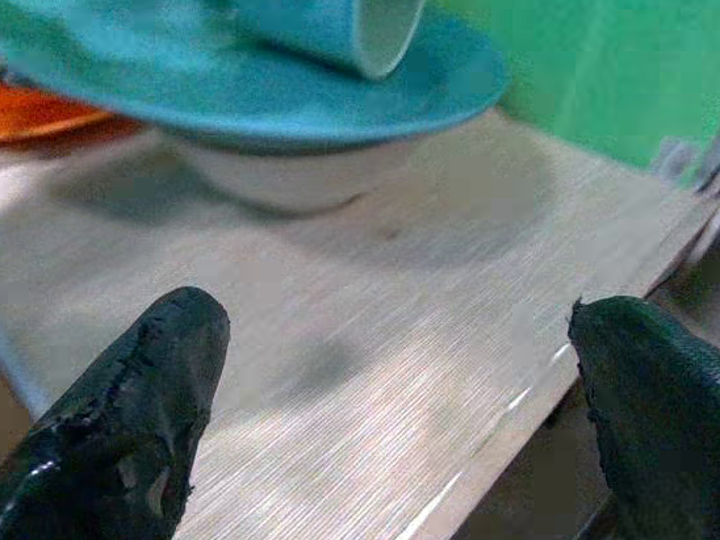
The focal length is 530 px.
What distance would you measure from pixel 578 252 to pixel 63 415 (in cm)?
25.6

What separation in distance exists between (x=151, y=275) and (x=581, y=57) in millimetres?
276

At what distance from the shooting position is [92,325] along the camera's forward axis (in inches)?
8.47

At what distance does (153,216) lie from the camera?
272 mm

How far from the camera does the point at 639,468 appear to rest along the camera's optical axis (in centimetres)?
7.9

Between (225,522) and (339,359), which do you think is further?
(339,359)

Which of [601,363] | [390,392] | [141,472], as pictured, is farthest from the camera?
[390,392]

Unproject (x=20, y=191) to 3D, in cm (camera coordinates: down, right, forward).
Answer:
(-4.3, -18.4, 29.0)

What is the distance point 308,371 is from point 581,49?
25.8cm

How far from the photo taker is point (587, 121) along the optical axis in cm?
33.9

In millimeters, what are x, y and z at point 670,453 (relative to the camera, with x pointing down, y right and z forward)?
(25, 42, 71)

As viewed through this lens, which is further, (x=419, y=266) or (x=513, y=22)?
(x=513, y=22)

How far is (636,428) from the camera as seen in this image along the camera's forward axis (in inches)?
3.11

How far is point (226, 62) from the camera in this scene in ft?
0.919

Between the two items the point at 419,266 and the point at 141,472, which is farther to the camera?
the point at 419,266

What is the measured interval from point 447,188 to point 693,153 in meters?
0.144

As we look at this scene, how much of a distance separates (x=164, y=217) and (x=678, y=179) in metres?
0.297

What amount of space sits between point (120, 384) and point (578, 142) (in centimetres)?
34.7

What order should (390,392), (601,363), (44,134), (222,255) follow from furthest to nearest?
(44,134)
(222,255)
(390,392)
(601,363)

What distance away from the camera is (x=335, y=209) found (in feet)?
0.940

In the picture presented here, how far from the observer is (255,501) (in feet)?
0.557

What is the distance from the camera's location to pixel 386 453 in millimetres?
182

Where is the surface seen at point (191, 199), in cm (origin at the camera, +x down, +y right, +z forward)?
(-3.8, -9.0, 28.6)
